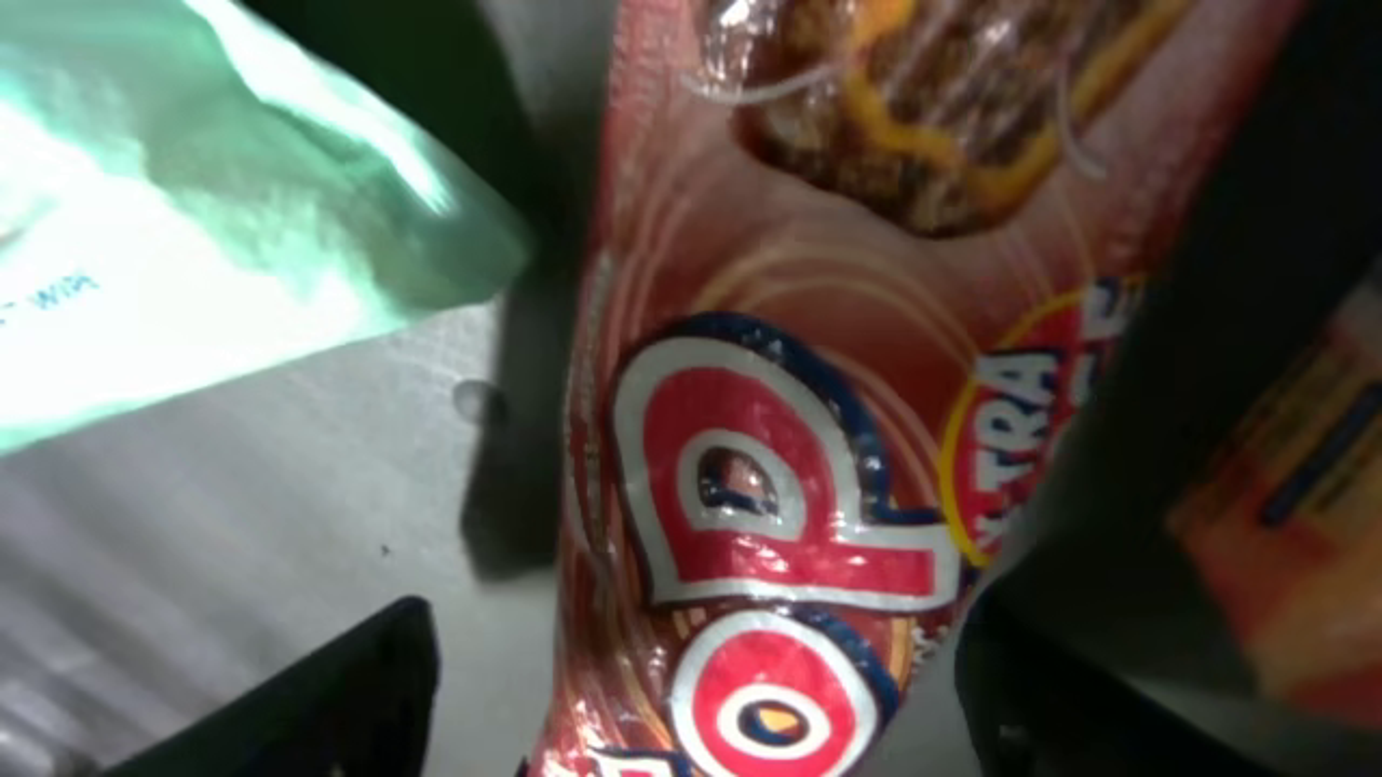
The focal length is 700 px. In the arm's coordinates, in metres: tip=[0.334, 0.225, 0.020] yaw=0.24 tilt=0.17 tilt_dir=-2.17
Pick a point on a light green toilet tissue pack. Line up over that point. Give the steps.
Light green toilet tissue pack: pixel (247, 223)
Going straight down, the gripper lands at: (688, 637)
Offset right in the picture ≈ -0.036 m
Offset up in the picture ≈ 0.060 m
Picture right, in the arm's axes = (cos(yaw), sin(yaw)) = (cos(0.24), sin(0.24)) = (0.971, 0.238)
Picture up, in the arm's axes = (-sin(yaw), cos(yaw)) = (-0.238, 0.971)
Move = offset right * picture right + offset up * picture up = -0.036 * (0.971, 0.238) + 0.060 * (-0.238, 0.971) = (-0.049, 0.050) m
Goal = tip + move = (0.334, 0.225) + (-0.049, 0.050) = (0.285, 0.275) m
Length of the move = sqrt((-0.049)^2 + 0.050^2) = 0.070 m
Lined up to begin with (within 0.02 m)? 0.070 >= 0.02, so no
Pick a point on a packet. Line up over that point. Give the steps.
Packet: pixel (903, 169)
Going straight down, the gripper lands at: (688, 637)
Offset right in the picture ≈ 0.016 m
Offset up in the picture ≈ 0.067 m
Picture right, in the arm's axes = (cos(yaw), sin(yaw)) = (cos(0.24), sin(0.24)) = (0.971, 0.238)
Picture up, in the arm's axes = (-sin(yaw), cos(yaw)) = (-0.238, 0.971)
Move = offset right * picture right + offset up * picture up = 0.016 * (0.971, 0.238) + 0.067 * (-0.238, 0.971) = (0.000, 0.069) m
Goal = tip + move = (0.334, 0.225) + (0.000, 0.069) = (0.334, 0.294) m
Length of the move = sqrt(0.000^2 + 0.069^2) = 0.069 m
Lined up to begin with (within 0.02 m)? 0.069 >= 0.02, so no
